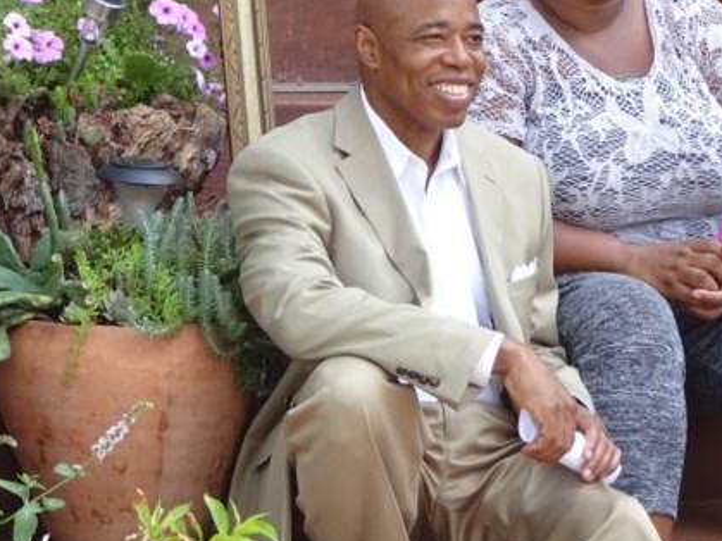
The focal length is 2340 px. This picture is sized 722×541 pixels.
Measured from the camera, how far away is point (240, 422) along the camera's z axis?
4316 mm

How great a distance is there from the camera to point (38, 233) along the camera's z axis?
191 inches

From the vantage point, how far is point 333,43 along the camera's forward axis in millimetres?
6006

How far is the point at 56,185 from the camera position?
4.88 metres

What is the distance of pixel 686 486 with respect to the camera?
4938mm

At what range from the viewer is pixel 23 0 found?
199 inches

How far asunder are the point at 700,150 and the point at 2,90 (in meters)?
1.47

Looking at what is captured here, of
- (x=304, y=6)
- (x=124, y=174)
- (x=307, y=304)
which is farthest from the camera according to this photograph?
(x=304, y=6)

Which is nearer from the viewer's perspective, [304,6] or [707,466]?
[707,466]

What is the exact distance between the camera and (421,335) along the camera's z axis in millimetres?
3904

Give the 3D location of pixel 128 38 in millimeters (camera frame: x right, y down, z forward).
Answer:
(-513, -510, 5148)

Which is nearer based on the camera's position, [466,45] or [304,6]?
[466,45]

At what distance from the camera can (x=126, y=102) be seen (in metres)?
5.04

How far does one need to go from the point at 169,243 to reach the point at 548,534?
0.91 meters

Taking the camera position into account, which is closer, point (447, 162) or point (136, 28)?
point (447, 162)

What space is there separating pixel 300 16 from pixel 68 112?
4.01 feet

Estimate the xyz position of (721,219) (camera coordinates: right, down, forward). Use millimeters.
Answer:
(748, -105, 4855)

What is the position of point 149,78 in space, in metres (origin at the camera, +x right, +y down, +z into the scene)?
(-0.46, -0.42, 5.09)

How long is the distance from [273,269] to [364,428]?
362 mm

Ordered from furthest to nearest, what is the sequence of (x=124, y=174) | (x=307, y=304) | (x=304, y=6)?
(x=304, y=6) > (x=124, y=174) > (x=307, y=304)

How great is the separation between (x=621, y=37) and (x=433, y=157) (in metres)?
0.78

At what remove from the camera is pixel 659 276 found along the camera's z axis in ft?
15.0

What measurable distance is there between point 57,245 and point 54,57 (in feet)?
1.92
